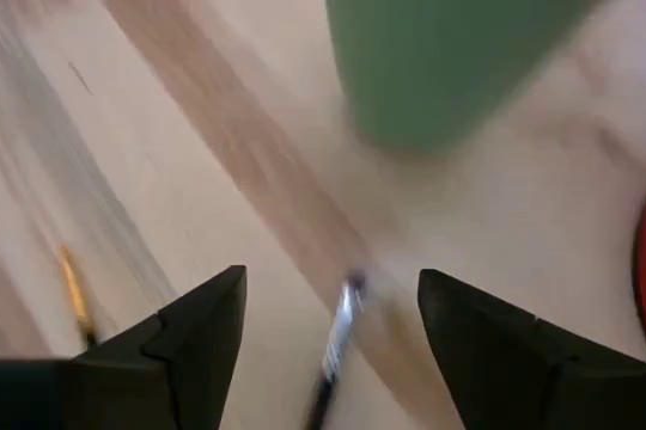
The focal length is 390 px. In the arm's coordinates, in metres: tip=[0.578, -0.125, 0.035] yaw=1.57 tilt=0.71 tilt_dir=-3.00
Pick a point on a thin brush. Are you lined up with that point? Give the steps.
Thin brush: at (336, 341)
Spot straight below the gripper: (340, 301)
Offset right in the picture: about -0.002 m
Offset up in the picture: about -0.014 m
Picture right, in the arm's axes = (cos(yaw), sin(yaw)) = (cos(1.57), sin(1.57)) = (0.001, 1.000)
Picture up, in the arm's axes = (-sin(yaw), cos(yaw)) = (-1.000, 0.001)
Move = offset right * picture right + offset up * picture up = -0.002 * (0.001, 1.000) + (-0.014) * (-1.000, 0.001) = (0.014, -0.002) m
Goal = tip + move = (0.578, -0.125) + (0.014, -0.002) = (0.592, -0.127) m
Length of the move = sqrt(0.014^2 + (-0.002)^2) = 0.014 m
Lined up (within 0.02 m)? 0.014 < 0.02, so yes
